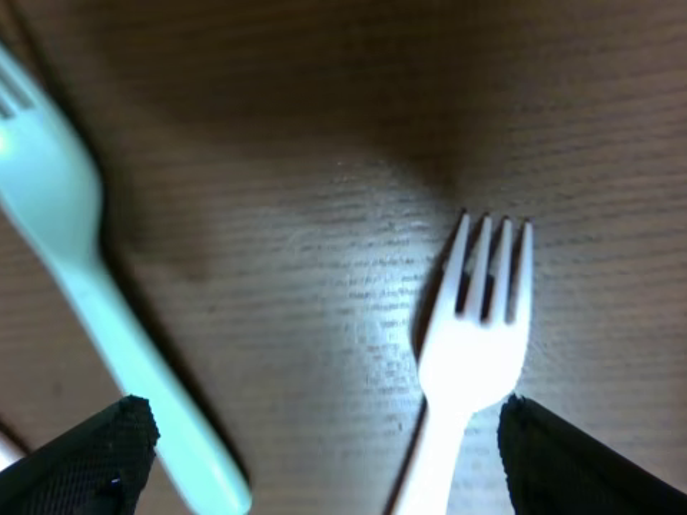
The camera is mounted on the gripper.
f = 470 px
Question: So if I just push forward from here, do I pass within 0.7 in of the fork located at [475, 345]?
Answer: no

Question: How far forward of the tool tip is the fork located at [475, 345], along the tool axis? Reply in plain English.
Answer: That'd be 1.0 in.

